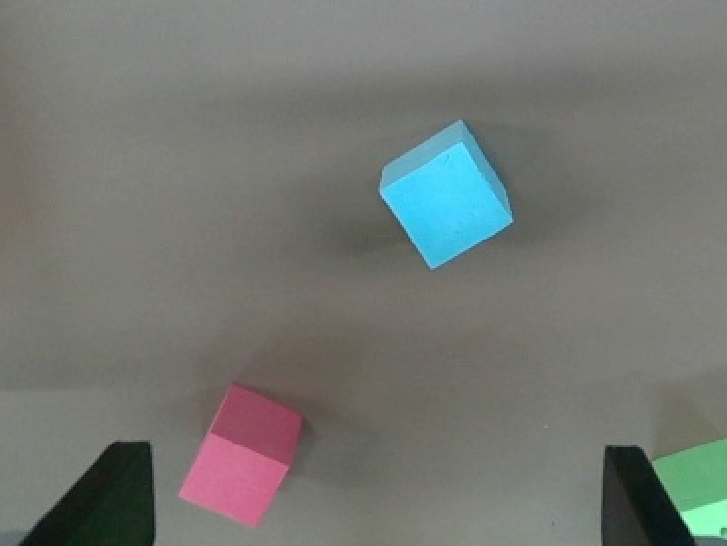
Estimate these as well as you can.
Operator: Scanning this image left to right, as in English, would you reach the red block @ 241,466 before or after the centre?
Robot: before
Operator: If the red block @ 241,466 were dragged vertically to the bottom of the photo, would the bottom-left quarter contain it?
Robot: yes
